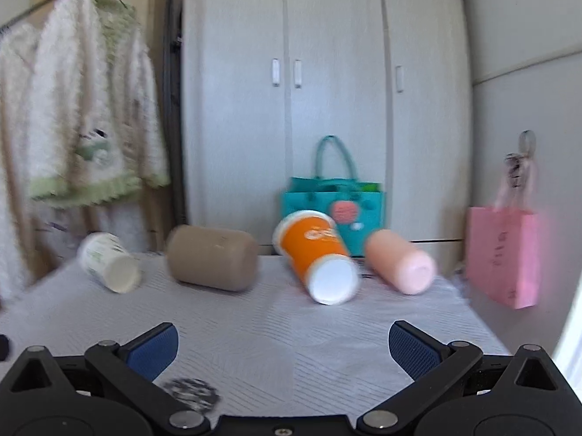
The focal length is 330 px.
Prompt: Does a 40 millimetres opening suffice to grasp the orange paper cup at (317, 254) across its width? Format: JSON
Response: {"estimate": false}

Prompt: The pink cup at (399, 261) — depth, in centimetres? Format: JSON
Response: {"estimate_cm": 37.5}

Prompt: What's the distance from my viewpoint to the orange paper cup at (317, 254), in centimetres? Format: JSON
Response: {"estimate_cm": 36.9}

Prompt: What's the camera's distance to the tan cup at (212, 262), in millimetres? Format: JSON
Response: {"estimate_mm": 373}

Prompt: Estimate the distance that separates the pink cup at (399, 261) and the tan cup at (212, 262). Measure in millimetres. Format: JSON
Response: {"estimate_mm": 221}

